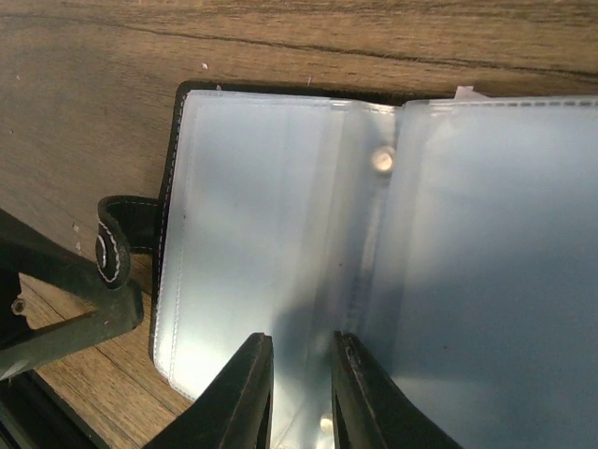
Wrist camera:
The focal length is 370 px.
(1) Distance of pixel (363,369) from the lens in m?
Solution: Maybe 0.073 m.
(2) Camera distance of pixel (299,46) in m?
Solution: The depth is 0.103 m.
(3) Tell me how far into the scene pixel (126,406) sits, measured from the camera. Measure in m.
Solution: The camera is 0.157 m from pixel (126,406).
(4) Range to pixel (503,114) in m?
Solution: I'd say 0.069 m.
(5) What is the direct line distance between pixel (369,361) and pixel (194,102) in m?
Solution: That's roughly 0.089 m.
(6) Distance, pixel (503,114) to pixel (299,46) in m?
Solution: 0.059 m or so.
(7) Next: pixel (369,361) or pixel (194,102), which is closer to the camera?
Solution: Looks like pixel (369,361).
